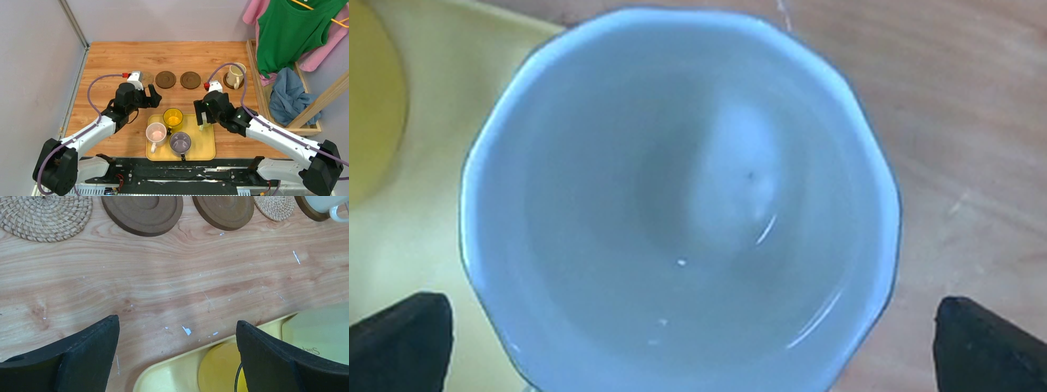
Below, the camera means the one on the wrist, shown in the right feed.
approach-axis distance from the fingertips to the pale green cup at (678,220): 0.080m
